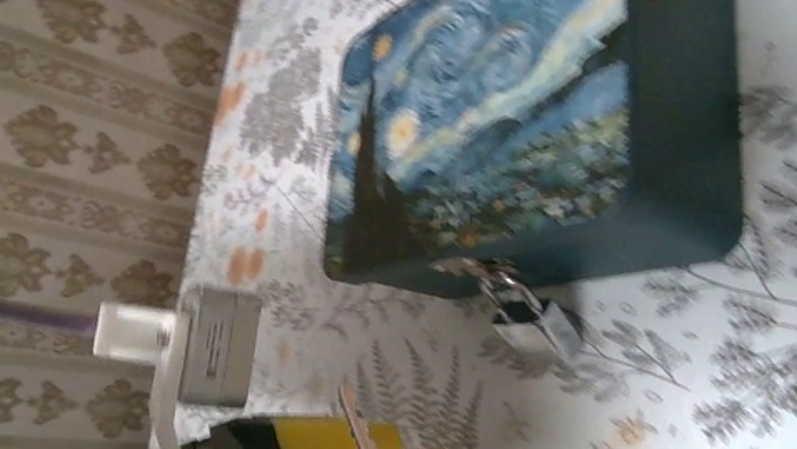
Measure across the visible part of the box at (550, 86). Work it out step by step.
Physical size ≈ 18.5 cm
Endpoints: (337, 94), (737, 80)
Apparent size = √((737 − 337)² + (94 − 80)²) = 400 px
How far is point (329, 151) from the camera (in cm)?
49.8
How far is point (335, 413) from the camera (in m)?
0.42
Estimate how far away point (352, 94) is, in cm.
32.7
